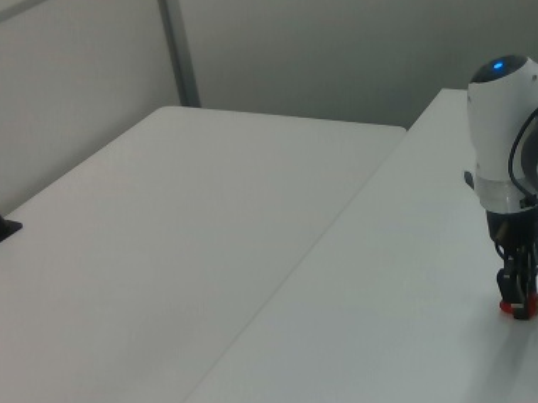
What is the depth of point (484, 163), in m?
1.069
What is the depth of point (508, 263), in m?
1.140
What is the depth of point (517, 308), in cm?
119.1
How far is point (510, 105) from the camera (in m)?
1.008
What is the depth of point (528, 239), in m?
1.123
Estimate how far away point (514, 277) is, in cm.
112.5
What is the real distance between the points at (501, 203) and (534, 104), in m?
0.130
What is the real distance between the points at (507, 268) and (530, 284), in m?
0.112
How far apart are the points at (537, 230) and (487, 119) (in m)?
0.174
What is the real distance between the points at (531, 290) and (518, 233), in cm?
14.7
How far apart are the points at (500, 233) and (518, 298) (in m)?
0.093
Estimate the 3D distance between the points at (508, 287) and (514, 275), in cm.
2.6
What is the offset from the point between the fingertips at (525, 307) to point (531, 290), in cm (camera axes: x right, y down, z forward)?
1.0, -2.5, 1.0
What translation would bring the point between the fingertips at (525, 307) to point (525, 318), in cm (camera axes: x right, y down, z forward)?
-0.4, 1.6, -2.6
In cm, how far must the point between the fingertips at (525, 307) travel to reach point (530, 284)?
3.3
